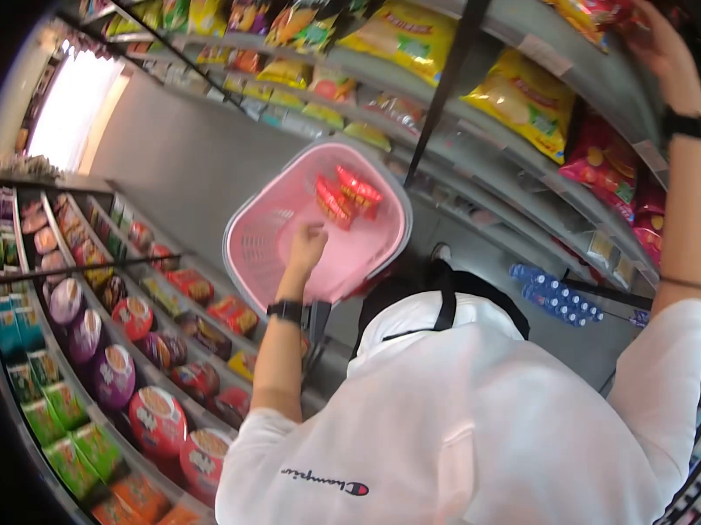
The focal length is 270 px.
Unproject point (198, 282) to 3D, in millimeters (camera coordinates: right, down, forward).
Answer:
(-725, 101, 1135)

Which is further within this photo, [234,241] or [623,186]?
[234,241]

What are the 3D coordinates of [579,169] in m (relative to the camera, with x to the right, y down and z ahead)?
(0.402, -0.165, 0.329)

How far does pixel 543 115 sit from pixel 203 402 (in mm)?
1051

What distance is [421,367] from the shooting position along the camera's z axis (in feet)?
0.745

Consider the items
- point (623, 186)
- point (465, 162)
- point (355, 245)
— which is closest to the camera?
point (623, 186)

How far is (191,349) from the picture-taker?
2.518 feet

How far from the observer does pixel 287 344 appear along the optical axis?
367 mm

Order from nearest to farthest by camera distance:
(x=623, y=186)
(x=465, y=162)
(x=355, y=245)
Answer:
(x=623, y=186)
(x=465, y=162)
(x=355, y=245)

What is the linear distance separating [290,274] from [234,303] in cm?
87.5

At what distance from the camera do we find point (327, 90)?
58.7 cm

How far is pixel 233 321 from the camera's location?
3.447 feet

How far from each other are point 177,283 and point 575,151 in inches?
55.76

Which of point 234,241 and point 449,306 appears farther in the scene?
point 234,241

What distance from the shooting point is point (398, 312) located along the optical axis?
0.422m

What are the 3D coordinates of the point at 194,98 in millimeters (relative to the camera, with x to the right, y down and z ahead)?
(-993, -960, 1209)

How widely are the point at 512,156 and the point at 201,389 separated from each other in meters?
0.972

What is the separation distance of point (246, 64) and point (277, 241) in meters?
0.576

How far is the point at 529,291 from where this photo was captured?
116.6 centimetres

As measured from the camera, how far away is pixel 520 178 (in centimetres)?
57.6

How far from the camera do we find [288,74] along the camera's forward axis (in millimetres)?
587

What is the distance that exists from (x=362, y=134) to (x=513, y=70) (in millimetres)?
568

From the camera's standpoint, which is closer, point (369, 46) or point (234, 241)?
point (369, 46)
